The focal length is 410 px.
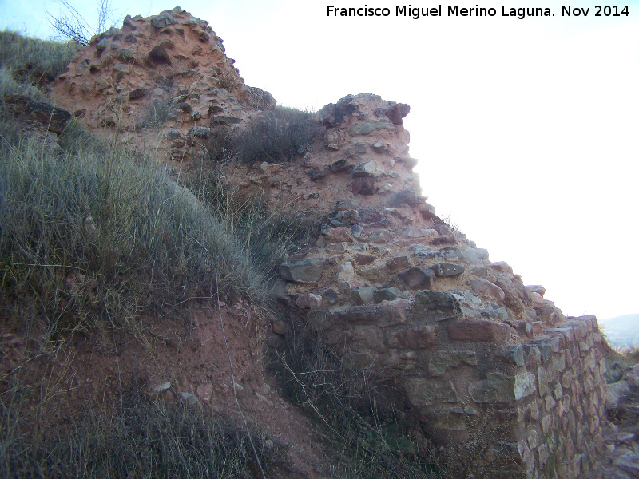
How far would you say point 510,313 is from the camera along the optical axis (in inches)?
118

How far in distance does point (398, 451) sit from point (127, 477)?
1.40 metres

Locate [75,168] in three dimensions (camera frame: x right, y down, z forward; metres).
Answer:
(-1.59, -0.46, 2.68)

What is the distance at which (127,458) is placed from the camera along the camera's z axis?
5.61 ft

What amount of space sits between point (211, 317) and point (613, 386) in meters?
4.56

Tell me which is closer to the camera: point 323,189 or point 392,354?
point 392,354

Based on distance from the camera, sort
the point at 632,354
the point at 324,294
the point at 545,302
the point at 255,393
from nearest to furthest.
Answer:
the point at 255,393
the point at 324,294
the point at 545,302
the point at 632,354

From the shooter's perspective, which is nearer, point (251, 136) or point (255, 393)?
point (255, 393)

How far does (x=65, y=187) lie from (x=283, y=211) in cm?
215

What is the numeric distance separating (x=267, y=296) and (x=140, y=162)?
145cm

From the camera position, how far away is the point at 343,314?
2863 mm

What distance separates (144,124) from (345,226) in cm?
319

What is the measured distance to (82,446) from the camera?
1.68 meters

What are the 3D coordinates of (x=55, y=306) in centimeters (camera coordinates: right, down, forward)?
(-129, 33, 200)

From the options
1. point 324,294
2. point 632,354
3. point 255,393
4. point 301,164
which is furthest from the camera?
point 632,354

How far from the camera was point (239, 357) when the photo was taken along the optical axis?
2.58 m

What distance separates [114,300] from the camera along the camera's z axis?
2.11m

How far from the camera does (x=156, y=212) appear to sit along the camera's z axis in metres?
2.71

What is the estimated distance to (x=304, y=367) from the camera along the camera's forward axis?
9.00 feet

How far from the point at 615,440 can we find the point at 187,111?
582 cm

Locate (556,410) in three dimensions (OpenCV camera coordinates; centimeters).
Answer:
(163, 118, 283)

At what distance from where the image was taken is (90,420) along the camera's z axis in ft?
5.96

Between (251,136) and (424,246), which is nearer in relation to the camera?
(424,246)
